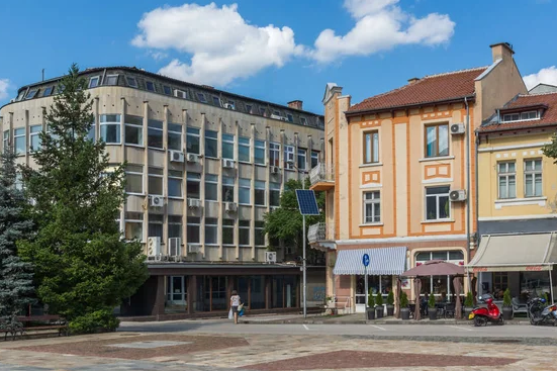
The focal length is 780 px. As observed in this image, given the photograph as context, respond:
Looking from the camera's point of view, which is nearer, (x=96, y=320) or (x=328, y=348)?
(x=328, y=348)

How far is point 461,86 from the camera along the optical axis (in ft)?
132

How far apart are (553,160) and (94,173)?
66.7 ft

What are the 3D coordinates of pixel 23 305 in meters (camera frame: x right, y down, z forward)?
(-8.96, 4.23, 27.61)

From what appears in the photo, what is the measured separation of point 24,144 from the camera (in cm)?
4907

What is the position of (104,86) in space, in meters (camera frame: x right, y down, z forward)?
(-10.50, -5.98, 47.44)

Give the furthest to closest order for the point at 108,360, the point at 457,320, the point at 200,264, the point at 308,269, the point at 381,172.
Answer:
1. the point at 308,269
2. the point at 200,264
3. the point at 381,172
4. the point at 457,320
5. the point at 108,360

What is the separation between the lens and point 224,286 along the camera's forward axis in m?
50.8

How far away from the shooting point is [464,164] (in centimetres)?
3823

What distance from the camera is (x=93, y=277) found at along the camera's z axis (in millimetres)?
28565

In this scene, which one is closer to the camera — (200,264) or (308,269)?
(200,264)

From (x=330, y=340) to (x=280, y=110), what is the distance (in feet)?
124

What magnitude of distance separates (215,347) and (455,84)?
2441 cm

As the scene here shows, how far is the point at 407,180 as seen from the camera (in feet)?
130

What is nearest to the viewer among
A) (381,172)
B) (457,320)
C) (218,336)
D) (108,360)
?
(108,360)

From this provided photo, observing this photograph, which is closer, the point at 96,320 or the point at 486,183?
the point at 96,320

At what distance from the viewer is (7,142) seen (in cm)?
5007

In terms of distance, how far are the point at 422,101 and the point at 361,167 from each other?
15.3 feet

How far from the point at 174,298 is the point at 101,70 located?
14808mm

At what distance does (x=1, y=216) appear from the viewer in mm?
28073

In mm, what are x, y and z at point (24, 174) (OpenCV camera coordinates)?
(-9745, -427, 30175)

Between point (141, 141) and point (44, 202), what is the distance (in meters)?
19.3

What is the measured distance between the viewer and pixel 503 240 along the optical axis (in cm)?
3595
